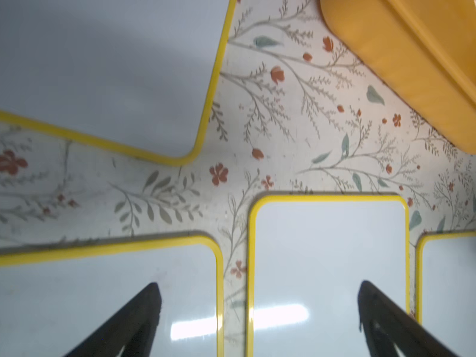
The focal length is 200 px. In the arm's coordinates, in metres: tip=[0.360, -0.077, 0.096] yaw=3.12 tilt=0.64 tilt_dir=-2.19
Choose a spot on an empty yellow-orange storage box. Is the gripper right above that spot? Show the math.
Empty yellow-orange storage box: at (435, 78)
Going straight down, the gripper lands at: (221, 247)
Error right in the picture ≈ 0.201 m
Error up in the picture ≈ 0.147 m
Picture right, in the arm's axes = (cos(yaw), sin(yaw)) = (cos(3.12), sin(3.12)) = (-1.000, 0.022)
Picture up, in the arm's axes = (-sin(yaw), cos(yaw)) = (-0.022, -1.000)
Move = error right × picture right + error up × picture up = 0.201 × (-1.000, 0.022) + 0.147 × (-0.022, -1.000) = (-0.204, -0.143) m
New position = tip + move = (0.360, -0.077) + (-0.204, -0.143) = (0.156, -0.220) m
Length of the move = √((-0.204)² + (-0.143)²) = 0.249 m
Lined up (within 0.02 m)? 0.249 ≥ 0.02, so no
